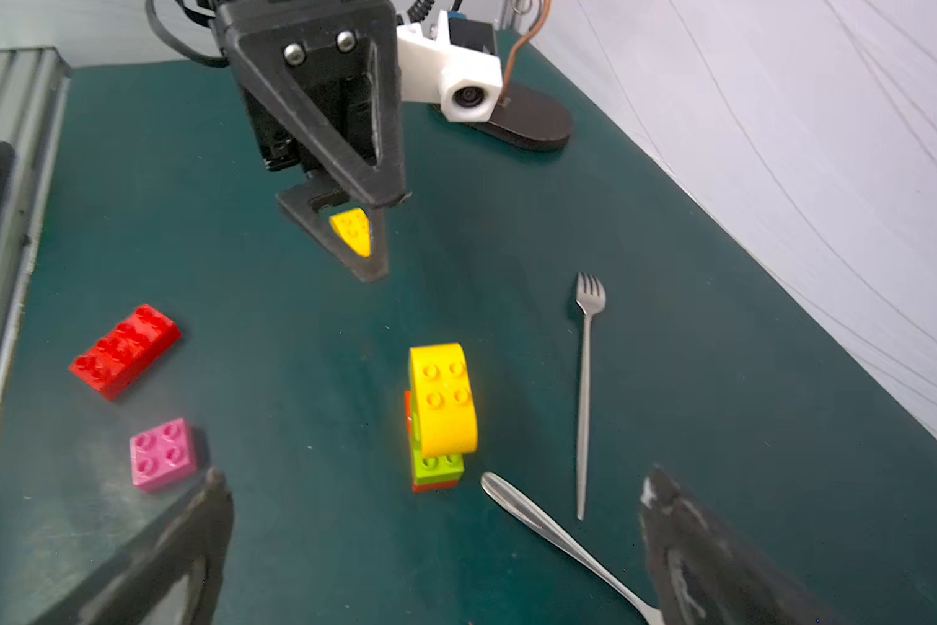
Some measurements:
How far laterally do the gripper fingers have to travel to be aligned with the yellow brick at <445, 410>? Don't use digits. Nine millimetres right.
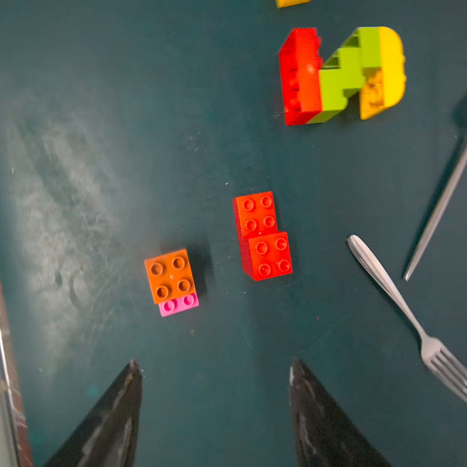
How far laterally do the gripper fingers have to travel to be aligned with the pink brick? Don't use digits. Twenty-eight millimetres left.
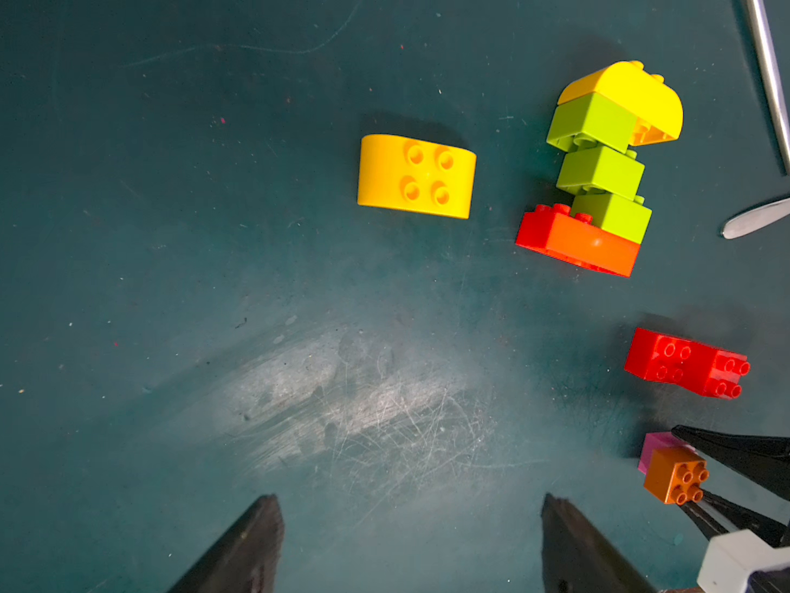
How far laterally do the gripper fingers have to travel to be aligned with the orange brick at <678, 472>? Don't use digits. One hundred eighty-nine millimetres right.
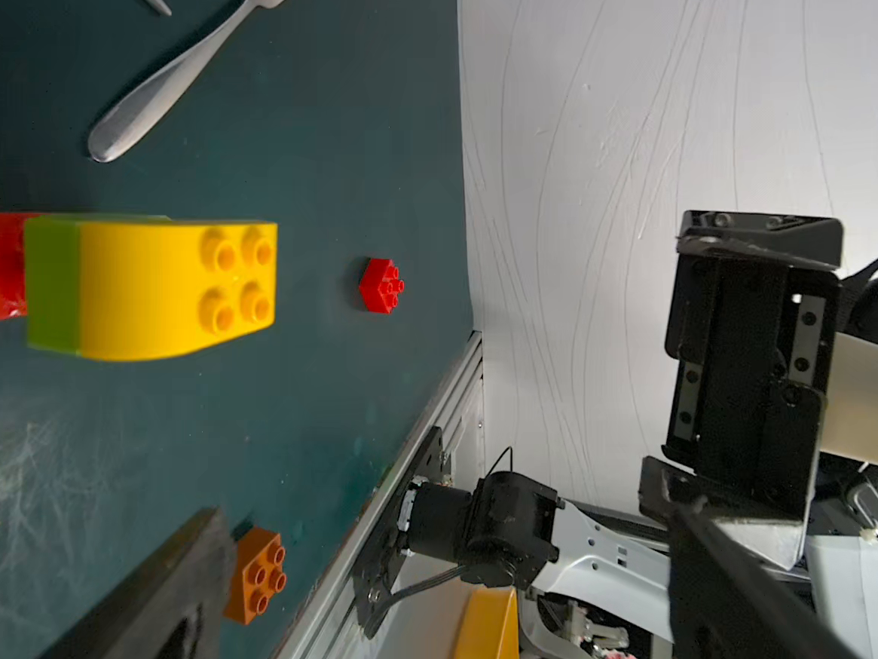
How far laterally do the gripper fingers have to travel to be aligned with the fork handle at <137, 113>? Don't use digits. One hundred thirty-five millimetres left.
